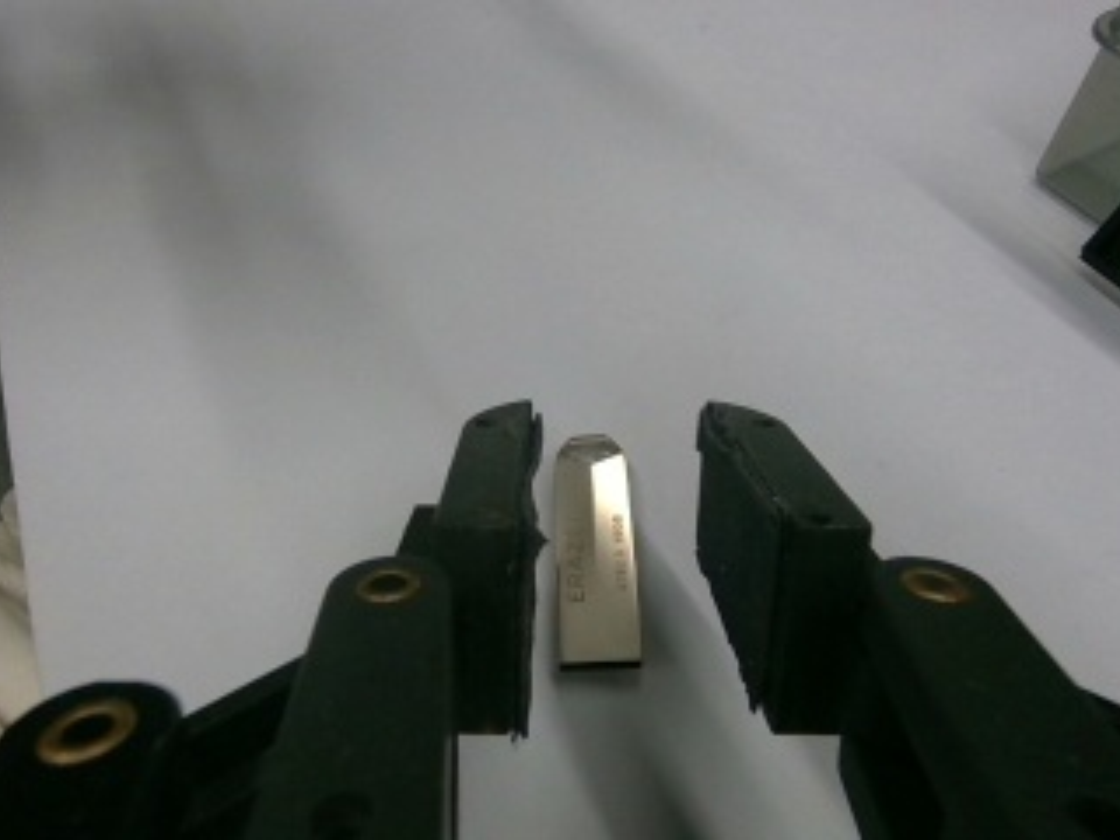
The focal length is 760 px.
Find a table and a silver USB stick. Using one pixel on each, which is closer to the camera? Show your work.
Table: at (341, 264), depth ≈ 16.4 cm
Silver USB stick: at (596, 554), depth ≈ 11.9 cm
Depths: 11.9 < 16.4
Closer: silver USB stick
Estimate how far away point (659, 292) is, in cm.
15.3
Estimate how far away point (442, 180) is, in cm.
17.7
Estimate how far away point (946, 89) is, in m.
0.185
